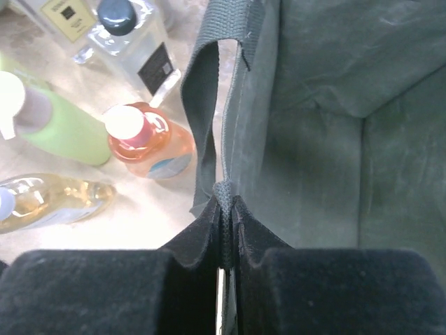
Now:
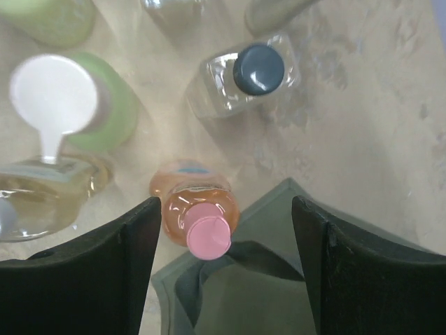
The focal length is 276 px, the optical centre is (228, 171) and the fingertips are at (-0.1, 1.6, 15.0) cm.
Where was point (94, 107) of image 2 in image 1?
[24, 99]
